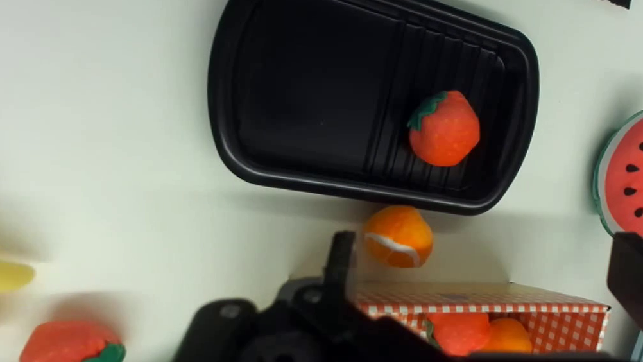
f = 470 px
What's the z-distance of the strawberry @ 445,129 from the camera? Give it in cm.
About 34.3 centimeters
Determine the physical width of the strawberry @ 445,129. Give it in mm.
About 55 millimeters
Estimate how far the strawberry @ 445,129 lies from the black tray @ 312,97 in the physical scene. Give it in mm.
About 100 millimeters
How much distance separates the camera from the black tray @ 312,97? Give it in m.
About 0.344 meters
